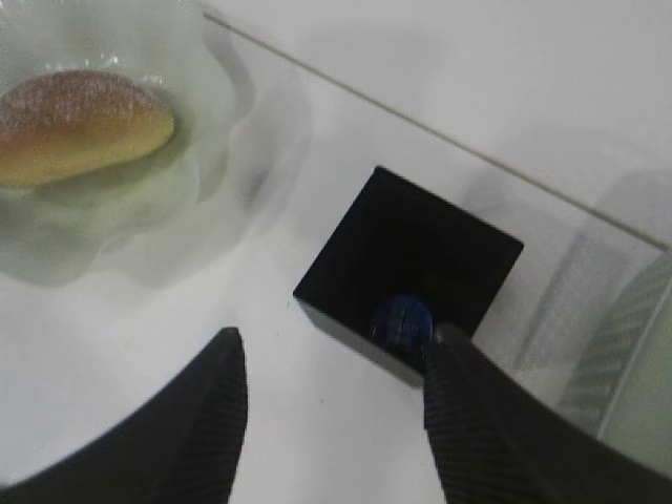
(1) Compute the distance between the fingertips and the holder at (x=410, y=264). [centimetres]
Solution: 10.3
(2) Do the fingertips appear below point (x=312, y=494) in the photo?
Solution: no
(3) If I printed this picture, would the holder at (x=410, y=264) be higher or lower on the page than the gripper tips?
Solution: higher
